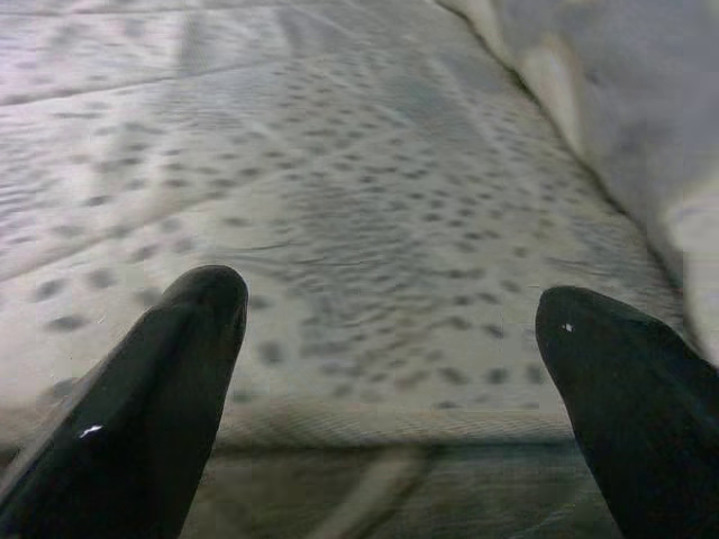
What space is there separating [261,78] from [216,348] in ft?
0.82

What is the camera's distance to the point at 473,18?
518mm

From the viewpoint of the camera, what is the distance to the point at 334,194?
213mm

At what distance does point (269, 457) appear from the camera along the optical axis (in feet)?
0.41

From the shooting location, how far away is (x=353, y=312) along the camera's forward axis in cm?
16.4

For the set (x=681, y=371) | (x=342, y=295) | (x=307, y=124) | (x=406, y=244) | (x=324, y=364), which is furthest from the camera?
(x=307, y=124)

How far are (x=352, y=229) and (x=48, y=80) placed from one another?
0.17m

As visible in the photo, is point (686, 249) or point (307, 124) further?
point (307, 124)

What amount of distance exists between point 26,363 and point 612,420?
0.460 feet

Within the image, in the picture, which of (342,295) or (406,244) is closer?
(342,295)

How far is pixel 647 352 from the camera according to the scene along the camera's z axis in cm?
6.9

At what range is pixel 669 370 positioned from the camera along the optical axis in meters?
0.07

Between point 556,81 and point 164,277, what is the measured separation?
325 millimetres

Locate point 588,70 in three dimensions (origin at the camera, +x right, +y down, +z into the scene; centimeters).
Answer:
(14.9, -13.5, 30.6)

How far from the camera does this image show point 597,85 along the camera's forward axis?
0.29 m

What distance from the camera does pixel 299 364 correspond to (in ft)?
0.47

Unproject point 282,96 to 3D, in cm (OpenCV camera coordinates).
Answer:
(-5.0, -10.6, 27.6)

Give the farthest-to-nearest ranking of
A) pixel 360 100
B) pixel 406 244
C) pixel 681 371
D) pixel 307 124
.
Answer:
1. pixel 360 100
2. pixel 307 124
3. pixel 406 244
4. pixel 681 371

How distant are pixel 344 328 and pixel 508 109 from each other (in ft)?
0.95

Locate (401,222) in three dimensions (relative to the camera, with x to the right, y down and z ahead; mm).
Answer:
(16, -22, 211)

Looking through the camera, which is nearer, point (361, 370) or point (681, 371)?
point (681, 371)

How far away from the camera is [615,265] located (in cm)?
23.3

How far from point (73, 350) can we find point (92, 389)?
82 millimetres
